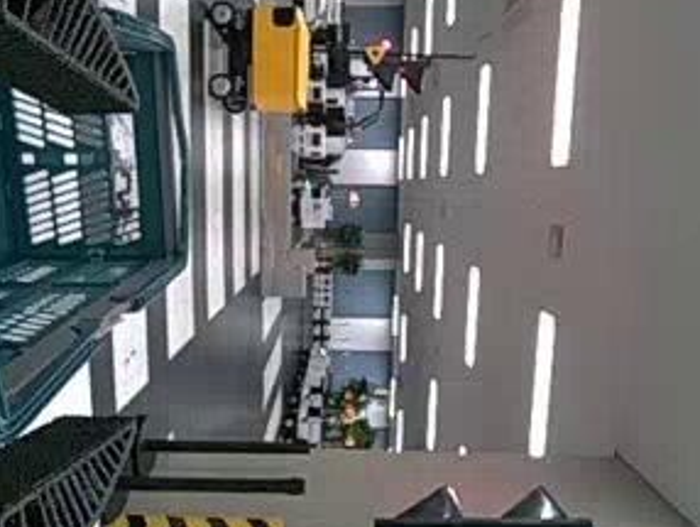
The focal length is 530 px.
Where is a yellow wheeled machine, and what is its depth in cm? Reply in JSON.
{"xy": [265, 33], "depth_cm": 388.7}
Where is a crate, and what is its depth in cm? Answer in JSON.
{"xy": [37, 197], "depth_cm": 46.9}
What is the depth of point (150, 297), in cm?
40.6
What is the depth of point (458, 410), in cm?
712.8
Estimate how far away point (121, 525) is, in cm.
240.4
